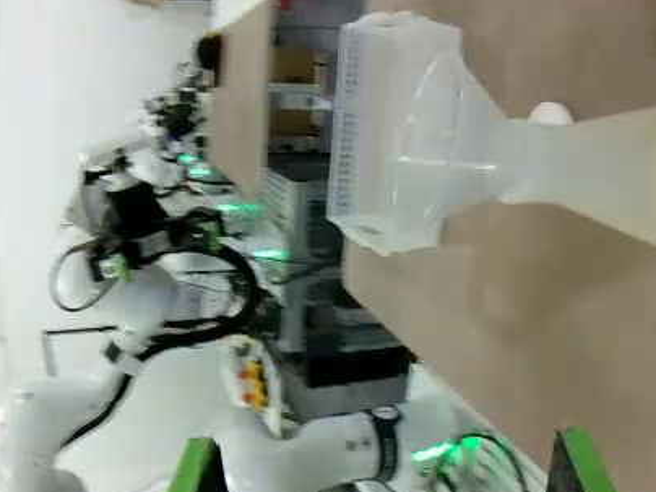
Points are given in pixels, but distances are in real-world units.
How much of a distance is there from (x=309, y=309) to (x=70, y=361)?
2.874m

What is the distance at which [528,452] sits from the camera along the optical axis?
1.798ft

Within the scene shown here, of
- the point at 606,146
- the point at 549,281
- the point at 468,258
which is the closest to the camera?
the point at 606,146

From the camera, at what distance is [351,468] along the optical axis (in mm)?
853

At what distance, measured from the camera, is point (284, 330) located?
2.003 m

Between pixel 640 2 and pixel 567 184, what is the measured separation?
0.219 meters

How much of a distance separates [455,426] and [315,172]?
1258 mm

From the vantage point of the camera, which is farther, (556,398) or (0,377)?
(0,377)

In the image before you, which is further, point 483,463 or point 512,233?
point 483,463

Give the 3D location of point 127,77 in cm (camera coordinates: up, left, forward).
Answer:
(127.2, 150.0, 411.7)

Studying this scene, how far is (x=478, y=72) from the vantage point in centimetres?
62.4

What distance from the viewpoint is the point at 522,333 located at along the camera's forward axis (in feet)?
1.855

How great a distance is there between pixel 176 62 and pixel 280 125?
4.899 ft

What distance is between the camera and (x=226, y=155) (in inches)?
87.27

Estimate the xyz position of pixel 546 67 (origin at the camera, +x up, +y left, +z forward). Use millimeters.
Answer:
(173, -205, 517)

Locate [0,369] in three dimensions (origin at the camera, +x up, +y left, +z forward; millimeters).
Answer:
(-948, 2670, 4197)

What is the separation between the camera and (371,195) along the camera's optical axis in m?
0.871

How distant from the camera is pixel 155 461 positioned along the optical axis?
11.782 feet

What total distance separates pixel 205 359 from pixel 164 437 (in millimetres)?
619

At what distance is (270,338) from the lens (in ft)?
6.971

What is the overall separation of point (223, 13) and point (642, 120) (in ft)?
7.302

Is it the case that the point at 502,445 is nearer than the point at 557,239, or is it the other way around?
the point at 557,239

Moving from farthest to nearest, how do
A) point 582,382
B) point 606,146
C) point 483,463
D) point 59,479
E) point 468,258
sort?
point 483,463, point 59,479, point 468,258, point 582,382, point 606,146
